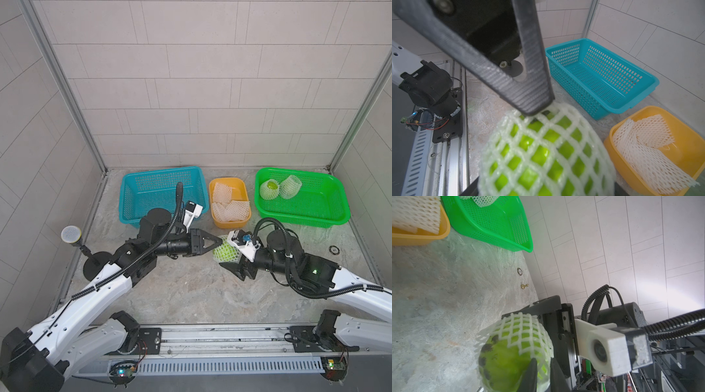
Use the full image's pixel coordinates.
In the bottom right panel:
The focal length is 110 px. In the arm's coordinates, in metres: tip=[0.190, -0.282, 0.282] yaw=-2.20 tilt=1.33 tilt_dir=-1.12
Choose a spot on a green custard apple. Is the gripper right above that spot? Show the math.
Green custard apple: at (502, 362)
Going straight down, the gripper lands at: (413, 366)
Gap right in the picture ≈ -0.021 m (measured in the arm's xy plane; from this camera angle, the point appears right of the landing spot)
Gap up in the picture ≈ -0.002 m
Picture right, in the arm's axes = (cos(yaw), sin(yaw)) = (cos(-2.20), sin(-2.20)) = (-0.589, -0.808)
Picture up, in the arm's axes = (-sin(yaw), cos(yaw)) = (0.808, -0.589)
Move = gap right × picture right + gap up × picture up = -0.021 × (-0.589, -0.808) + (-0.002) × (0.808, -0.589) = (0.011, 0.018) m
New position = tip + move = (0.190, -0.282) + (0.011, 0.018) = (0.201, -0.264) m
Distance to move = √(0.011² + 0.018²) = 0.021 m
Lined up (within 0.02 m)? 0.021 ≥ 0.02, so no
